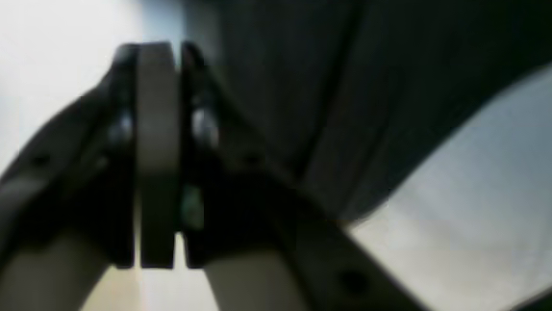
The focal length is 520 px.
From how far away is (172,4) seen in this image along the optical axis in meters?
0.15

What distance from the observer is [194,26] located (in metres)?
0.16

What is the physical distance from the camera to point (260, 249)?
0.08m

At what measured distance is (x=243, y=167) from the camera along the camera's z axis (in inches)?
3.39

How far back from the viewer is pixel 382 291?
0.227 feet

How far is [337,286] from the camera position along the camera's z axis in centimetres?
6.8

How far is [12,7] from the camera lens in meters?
0.13
